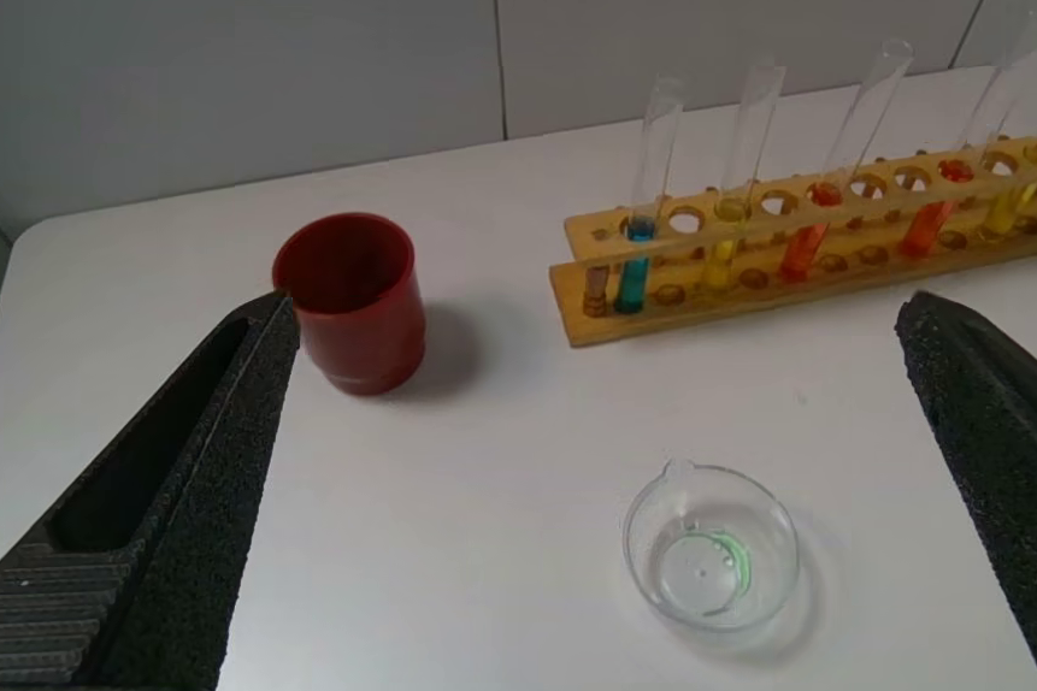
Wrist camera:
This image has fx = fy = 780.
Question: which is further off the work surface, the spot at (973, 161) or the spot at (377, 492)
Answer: spot at (973, 161)

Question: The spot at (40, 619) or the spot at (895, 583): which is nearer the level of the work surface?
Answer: spot at (895, 583)

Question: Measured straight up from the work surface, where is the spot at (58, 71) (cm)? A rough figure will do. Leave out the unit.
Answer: 11

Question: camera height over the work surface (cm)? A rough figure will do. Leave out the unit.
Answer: 42

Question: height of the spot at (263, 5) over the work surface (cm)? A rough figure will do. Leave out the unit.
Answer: 13

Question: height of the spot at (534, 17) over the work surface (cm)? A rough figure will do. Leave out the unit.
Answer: 10

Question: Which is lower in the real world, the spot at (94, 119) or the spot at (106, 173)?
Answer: spot at (106, 173)

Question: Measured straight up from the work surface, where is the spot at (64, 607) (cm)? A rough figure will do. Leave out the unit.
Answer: 35

